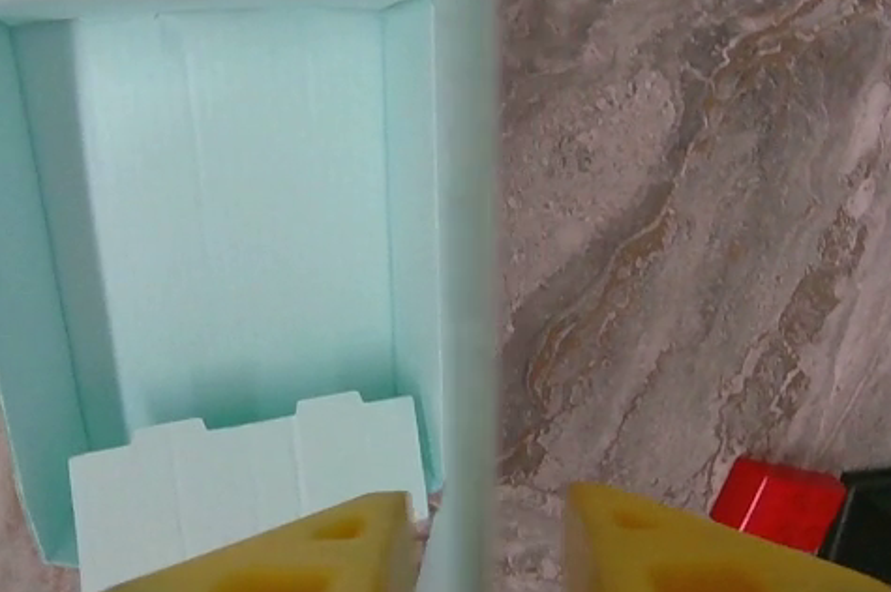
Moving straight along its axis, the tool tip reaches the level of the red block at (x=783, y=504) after 16.8 cm.
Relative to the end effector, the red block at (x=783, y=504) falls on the right.
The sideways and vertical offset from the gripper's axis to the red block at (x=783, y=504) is 13.4 cm to the right and 16.9 cm down.
